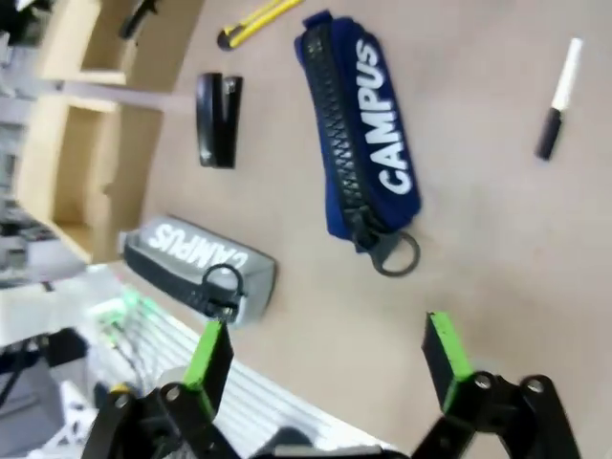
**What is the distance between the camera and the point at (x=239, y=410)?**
Roughly 626 millimetres

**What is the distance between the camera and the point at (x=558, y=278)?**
Roughly 262 millimetres

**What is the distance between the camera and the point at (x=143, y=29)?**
Roughly 367 millimetres

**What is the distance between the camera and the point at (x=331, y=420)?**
Roughly 541 millimetres

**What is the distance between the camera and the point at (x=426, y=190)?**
Roughly 315 millimetres

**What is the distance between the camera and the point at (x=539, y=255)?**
Roughly 270 millimetres

